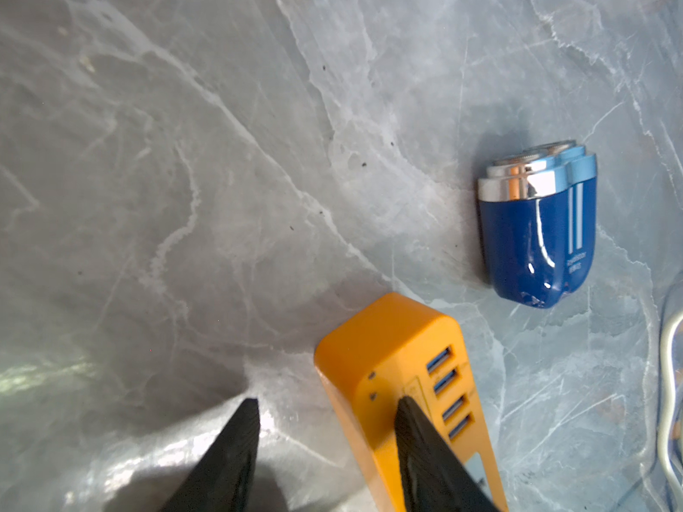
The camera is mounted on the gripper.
Q1. Are the gripper and the blue shaver at x=537, y=188 aligned to within 4cm? Return a boolean.
A1. False

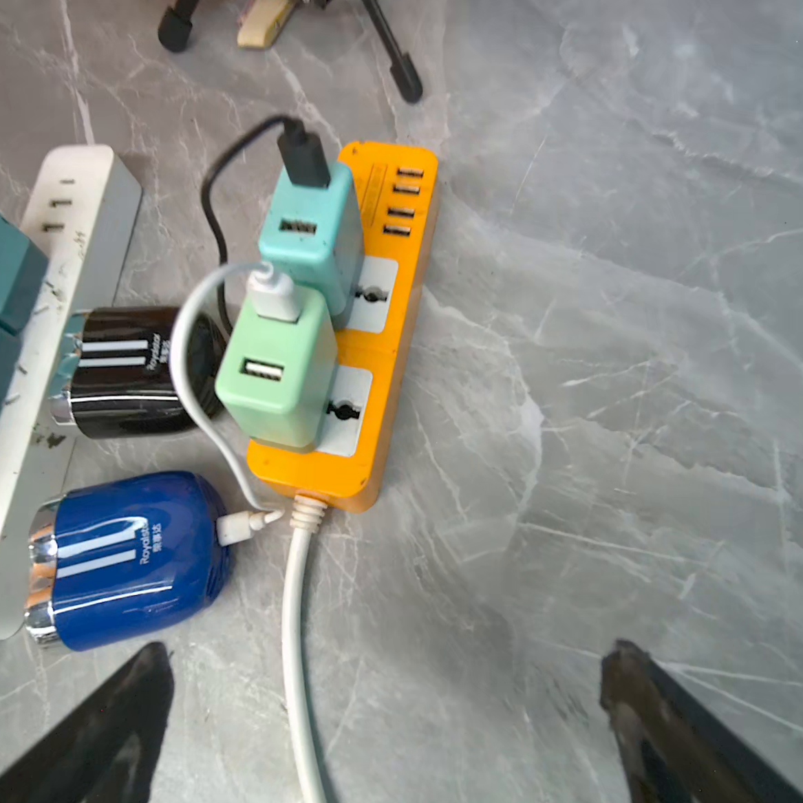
Q2. Are the gripper and the green adapter at x=281, y=356 aligned to within 2cm? Return a boolean.
A2. False

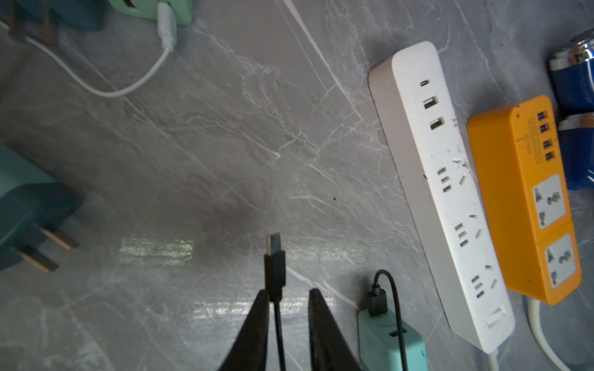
Q3. Are the gripper and the teal charger at x=378, y=330 aligned to within 5.1cm? Return a boolean.
A3. False

